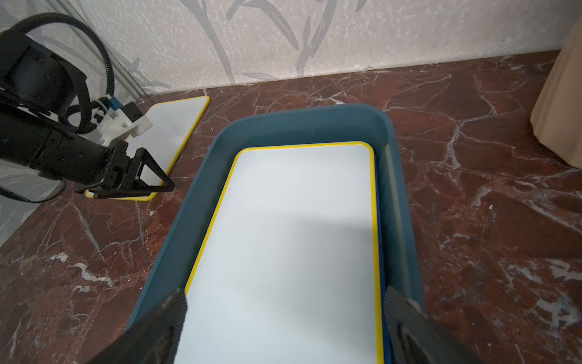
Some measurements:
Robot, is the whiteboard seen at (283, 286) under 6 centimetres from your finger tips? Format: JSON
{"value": false}
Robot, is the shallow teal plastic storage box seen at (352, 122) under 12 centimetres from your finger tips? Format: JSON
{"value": false}
